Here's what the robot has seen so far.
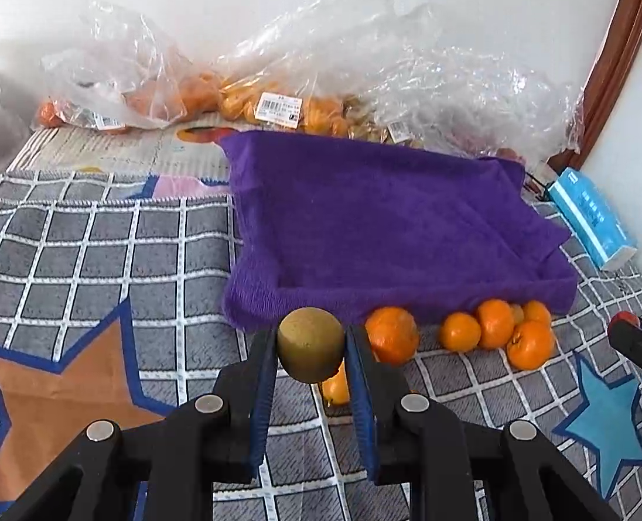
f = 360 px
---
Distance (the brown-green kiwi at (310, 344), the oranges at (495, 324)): 20.6 centimetres.
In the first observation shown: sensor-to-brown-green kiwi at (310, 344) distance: 10.6 centimetres.
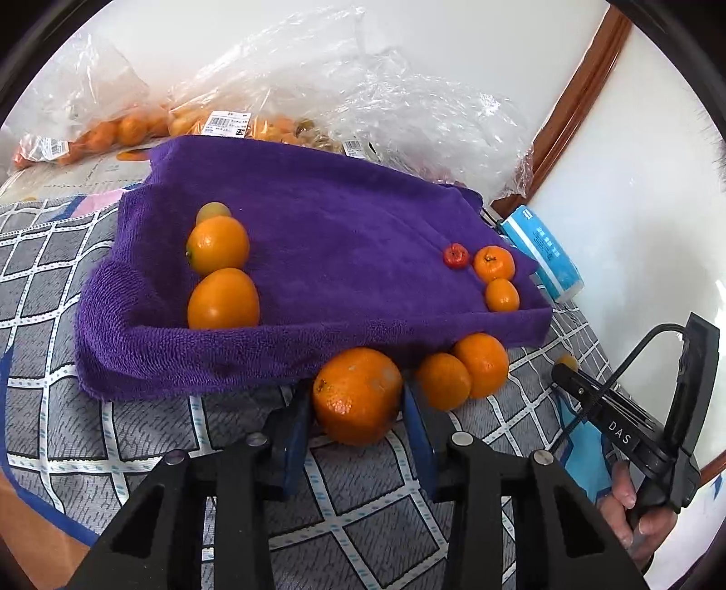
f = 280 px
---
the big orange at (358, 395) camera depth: 9.9 centimetres.
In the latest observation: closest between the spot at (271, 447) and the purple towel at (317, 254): The spot at (271, 447).
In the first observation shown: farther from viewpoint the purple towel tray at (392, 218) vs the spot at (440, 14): The spot at (440, 14).
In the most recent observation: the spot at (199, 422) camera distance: 9.2 centimetres.
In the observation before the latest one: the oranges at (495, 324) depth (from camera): 25.6 centimetres.
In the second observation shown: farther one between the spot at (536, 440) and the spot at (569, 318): The spot at (569, 318).
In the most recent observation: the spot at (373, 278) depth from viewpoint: 19.1 centimetres.
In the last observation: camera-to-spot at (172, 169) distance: 13.5 centimetres.
